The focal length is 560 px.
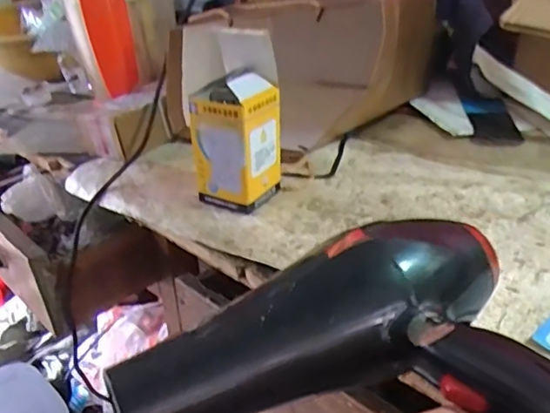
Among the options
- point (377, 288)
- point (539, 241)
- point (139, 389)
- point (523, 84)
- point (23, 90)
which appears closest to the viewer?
point (139, 389)

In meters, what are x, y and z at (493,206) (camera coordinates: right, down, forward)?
(0.224, 0.000, 0.572)

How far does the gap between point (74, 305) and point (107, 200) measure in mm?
161

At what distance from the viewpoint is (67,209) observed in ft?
2.33

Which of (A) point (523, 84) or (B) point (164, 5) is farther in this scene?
(B) point (164, 5)

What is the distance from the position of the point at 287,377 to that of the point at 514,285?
0.834 feet

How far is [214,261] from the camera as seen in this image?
52.8 cm

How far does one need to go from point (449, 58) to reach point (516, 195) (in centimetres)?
32.3

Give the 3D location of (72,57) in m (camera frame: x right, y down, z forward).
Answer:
(-0.351, -0.257, 0.971)

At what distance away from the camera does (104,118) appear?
27.36 inches

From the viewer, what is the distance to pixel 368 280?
0.995ft

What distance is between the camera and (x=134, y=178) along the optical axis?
0.67 metres

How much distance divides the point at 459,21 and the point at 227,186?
16.36 inches

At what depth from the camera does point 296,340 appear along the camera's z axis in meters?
0.29

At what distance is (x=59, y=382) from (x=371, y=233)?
46.34 inches

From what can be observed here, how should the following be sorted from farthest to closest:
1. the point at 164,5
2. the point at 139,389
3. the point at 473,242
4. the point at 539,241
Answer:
the point at 164,5
the point at 539,241
the point at 473,242
the point at 139,389

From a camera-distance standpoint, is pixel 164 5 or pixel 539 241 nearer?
pixel 539 241

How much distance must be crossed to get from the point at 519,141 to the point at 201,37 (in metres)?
0.42

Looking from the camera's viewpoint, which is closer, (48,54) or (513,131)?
(513,131)

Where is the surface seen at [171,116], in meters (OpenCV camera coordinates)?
(-0.138, -0.121, 0.750)

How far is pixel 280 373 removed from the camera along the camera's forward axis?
0.29 metres

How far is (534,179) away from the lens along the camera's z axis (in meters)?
0.61

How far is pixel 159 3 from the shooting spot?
2.729 feet
